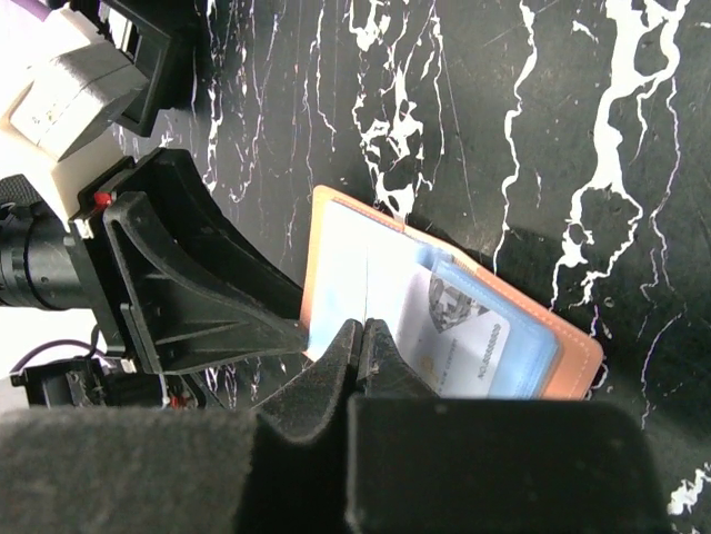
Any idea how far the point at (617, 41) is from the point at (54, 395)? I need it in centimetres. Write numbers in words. Fifty-six centimetres
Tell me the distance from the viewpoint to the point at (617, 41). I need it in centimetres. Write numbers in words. Fourteen centimetres
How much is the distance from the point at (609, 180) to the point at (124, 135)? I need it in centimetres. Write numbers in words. Fifty-nine centimetres
